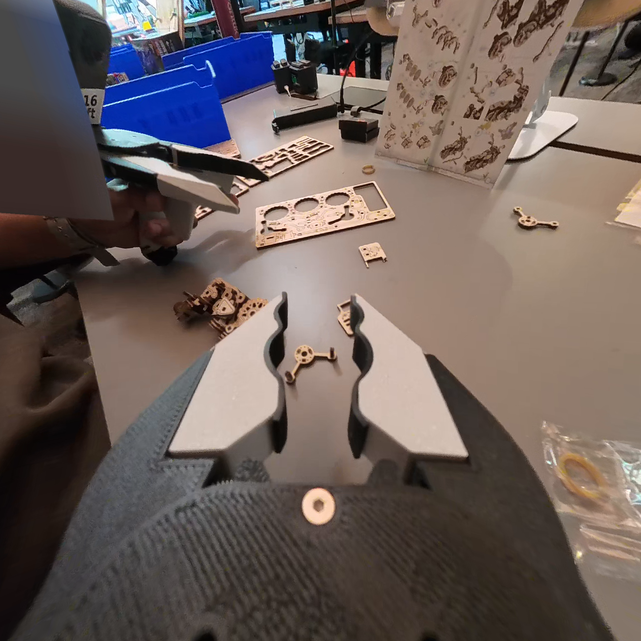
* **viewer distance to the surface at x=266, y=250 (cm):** 31
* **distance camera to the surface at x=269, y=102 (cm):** 70
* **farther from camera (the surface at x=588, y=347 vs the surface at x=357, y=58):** surface at x=357, y=58
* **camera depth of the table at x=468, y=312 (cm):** 22
